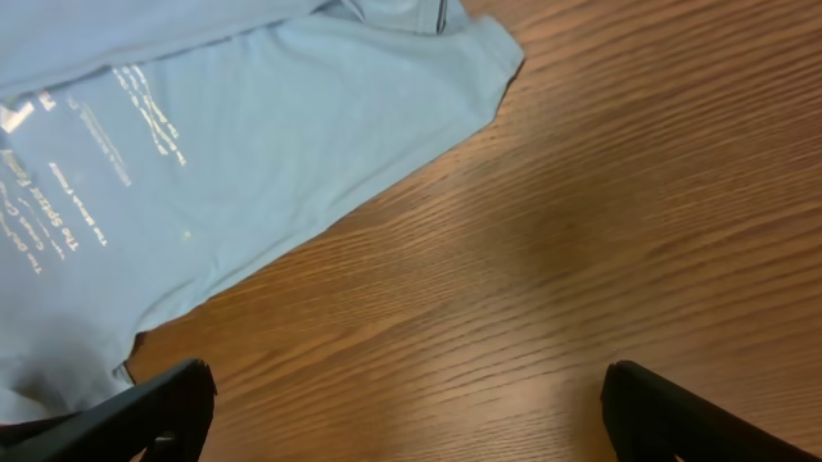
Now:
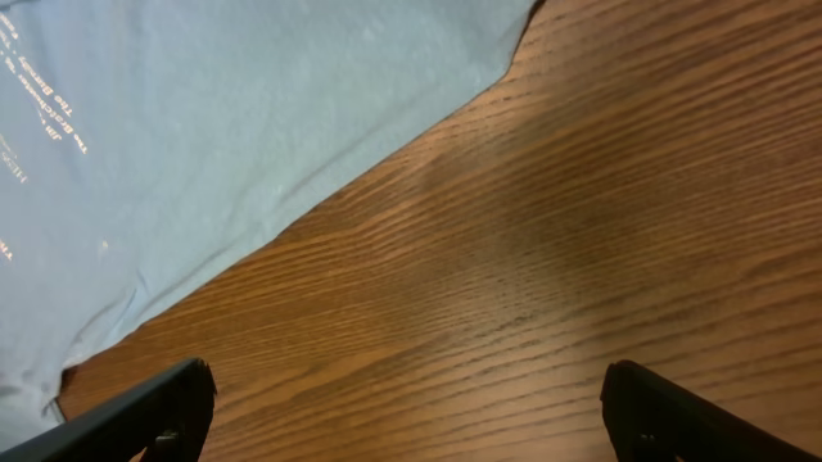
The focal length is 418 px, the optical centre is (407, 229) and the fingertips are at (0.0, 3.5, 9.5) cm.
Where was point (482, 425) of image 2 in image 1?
[474, 373]
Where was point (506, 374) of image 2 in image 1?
[491, 331]
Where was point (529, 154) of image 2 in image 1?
[507, 174]
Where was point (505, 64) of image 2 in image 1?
[491, 116]
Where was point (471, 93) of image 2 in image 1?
[469, 133]
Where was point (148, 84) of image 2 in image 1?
[240, 117]
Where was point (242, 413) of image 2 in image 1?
[283, 373]
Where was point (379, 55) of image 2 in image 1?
[409, 105]
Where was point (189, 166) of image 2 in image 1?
[264, 177]
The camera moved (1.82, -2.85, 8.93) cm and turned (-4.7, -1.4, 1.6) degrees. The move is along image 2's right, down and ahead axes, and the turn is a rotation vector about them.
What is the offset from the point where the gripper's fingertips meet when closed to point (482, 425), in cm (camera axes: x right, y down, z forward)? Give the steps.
Same point in image 1: (474, 373)
Lens distortion: small
Corrected for the turn = (474, 373) rotated by (4.7, 1.4, -1.6) degrees = (486, 334)
Disparity in y = 334 − 425 = -91 px
Pixels from centre = 334 − 229 = 105 px
Depth = (focal length × move down − pixels from centre × move ahead) ÷ disparity = (418 × (-2.85) − 105 × 8.93) ÷ (-91) = (-1191.3 − 937.65) ÷ (-91) = -2128.95 ÷ (-91) = 23.4 cm
Right of the camera = (x − centre x) × depth ÷ focal length = (482 − 407) × 23.4 ÷ 418 = 4.2 cm
Down from the camera = (y − centre y) × depth ÷ focal length = (425 − 229) × 23.4 ÷ 418 = 11.0 cm
Offset = (right, down, depth) − fingertips = (4.2, 11.0, 23.4) − (0.0, 3.5, 9.5) = (4.2, 7.5, 13.9) cm
Would the fingertips close on that exact spot? no
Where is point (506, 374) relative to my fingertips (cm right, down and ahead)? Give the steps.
Same point in image 1: (491, 331)
Lens distortion: small
Corrected for the turn = (491, 331) rotated by (4.7, 1.4, -1.6) degrees = (503, 293)
Disparity in y = 293 − 374 = -81 px
Pixels from centre = 293 − 229 = 64 px
Depth = (focal length × move down − pixels from centre × move ahead) ÷ disparity = (418 × (-2.85) − 64 × 8.93) ÷ (-81) = (-1191.3 − 571.52) ÷ (-81) = -1762.82 ÷ (-81) = 21.8 cm
Right of the camera = (x − centre x) × depth ÷ focal length = (506 − 407) × 21.8 ÷ 418 = 5.2 cm
Down from the camera = (y − centre y) × depth ÷ focal length = (374 − 229) × 21.8 ÷ 418 = 7.6 cm
Offset = (right, down, depth) − fingertips = (5.2, 7.6, 21.8) − (0.0, 3.5, 9.5) = (5.2, 4.1, 12.3) cm
Would the fingertips close on that exact spot? no
